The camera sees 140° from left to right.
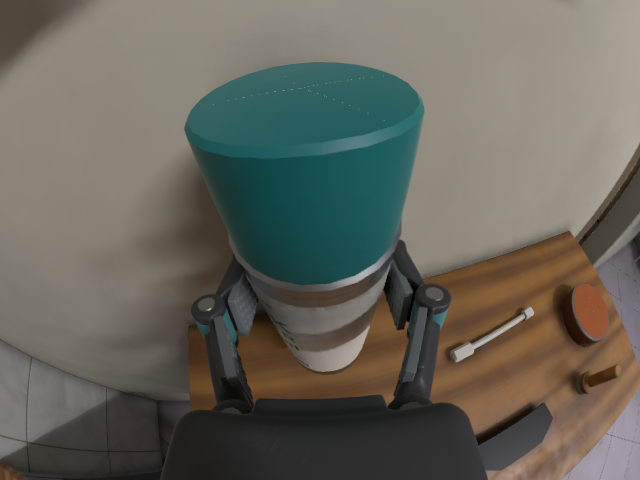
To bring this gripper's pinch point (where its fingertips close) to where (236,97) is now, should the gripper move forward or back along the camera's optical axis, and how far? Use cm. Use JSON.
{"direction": "back", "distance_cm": 7.6}

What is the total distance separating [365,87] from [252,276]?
6.9 cm

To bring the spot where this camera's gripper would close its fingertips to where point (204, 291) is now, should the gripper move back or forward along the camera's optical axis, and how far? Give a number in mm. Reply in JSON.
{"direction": "forward", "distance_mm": 115}

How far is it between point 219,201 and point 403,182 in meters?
0.045

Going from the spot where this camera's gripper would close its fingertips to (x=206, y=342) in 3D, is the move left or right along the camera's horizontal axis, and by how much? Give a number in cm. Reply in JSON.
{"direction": "left", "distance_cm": 4.4}

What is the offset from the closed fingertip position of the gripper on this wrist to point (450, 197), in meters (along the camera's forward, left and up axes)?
(0.079, -0.117, 0.055)

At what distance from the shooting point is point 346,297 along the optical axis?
3.42 inches

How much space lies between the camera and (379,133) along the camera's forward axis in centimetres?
4.4

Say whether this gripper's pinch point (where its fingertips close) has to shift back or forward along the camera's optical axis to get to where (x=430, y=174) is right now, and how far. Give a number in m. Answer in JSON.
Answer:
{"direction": "forward", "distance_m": 0.052}

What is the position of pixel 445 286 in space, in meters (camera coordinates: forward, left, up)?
(0.321, -0.168, -0.062)

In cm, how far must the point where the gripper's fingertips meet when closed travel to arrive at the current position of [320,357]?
5.7

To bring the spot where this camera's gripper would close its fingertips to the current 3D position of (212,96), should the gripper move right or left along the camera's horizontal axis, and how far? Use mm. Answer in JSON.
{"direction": "left", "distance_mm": 31}

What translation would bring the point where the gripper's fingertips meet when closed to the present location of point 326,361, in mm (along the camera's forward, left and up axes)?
(25, -4, -64)

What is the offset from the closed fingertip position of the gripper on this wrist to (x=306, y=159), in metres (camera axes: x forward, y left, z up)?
(-0.093, 0.002, 0.030)

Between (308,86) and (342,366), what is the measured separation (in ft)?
0.625

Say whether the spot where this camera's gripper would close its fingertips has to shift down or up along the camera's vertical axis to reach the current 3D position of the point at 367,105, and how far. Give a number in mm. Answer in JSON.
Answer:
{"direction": "up", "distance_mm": 46}

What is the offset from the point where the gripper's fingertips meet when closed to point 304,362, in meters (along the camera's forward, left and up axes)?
(0.044, 0.011, -0.074)

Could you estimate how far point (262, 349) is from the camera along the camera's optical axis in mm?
284

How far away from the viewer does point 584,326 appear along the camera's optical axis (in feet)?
0.729

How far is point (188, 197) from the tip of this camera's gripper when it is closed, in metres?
0.101
